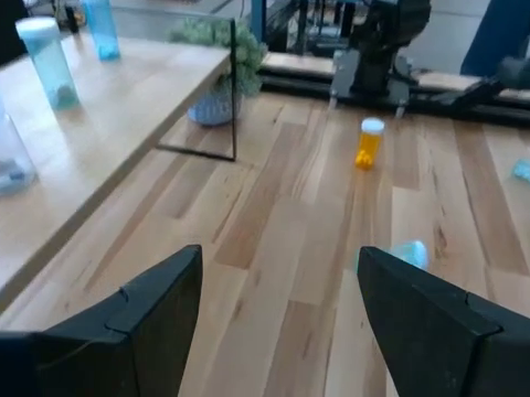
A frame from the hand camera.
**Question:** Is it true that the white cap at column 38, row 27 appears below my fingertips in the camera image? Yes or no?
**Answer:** No.

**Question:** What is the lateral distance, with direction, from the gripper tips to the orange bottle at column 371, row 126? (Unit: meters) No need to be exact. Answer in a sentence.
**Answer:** The left/right displacement of the orange bottle at column 371, row 126 relative to the tool tip is 0.13 m right.

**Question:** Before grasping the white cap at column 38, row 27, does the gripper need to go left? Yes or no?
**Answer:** yes

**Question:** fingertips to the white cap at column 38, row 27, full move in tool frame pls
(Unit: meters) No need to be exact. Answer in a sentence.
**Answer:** The gripper should go 0.17 m left, 0.09 m up and 0.19 m forward.

